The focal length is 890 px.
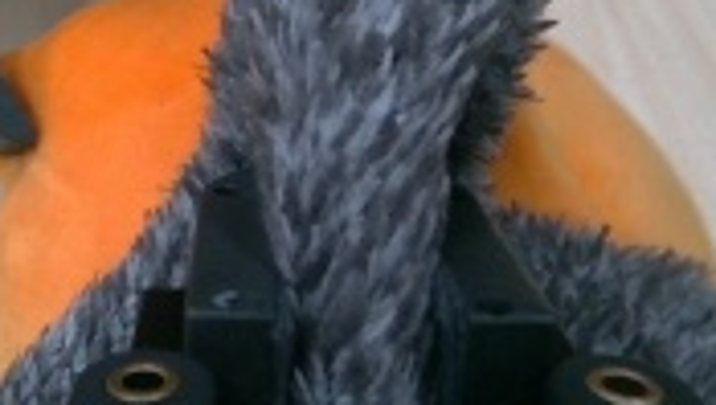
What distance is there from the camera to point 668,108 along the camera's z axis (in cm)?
26.3

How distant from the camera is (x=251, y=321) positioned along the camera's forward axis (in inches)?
2.77

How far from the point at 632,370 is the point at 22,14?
0.739ft

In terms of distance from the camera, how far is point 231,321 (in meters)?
0.07

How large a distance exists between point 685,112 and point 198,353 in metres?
0.22

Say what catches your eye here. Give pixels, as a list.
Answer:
- orange plush ball (112, 157)

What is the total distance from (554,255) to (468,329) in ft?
0.10

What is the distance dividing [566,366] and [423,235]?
1.7cm

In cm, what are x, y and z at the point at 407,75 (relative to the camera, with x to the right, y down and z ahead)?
(0.4, -1.2, 8.5)

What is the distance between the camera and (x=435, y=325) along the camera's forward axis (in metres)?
0.08

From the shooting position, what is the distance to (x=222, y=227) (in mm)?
83

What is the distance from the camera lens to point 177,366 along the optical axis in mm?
68

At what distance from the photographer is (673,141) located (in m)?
0.26

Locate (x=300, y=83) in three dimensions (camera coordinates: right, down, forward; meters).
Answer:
(-0.006, -0.011, 0.084)

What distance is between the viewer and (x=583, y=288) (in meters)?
0.10
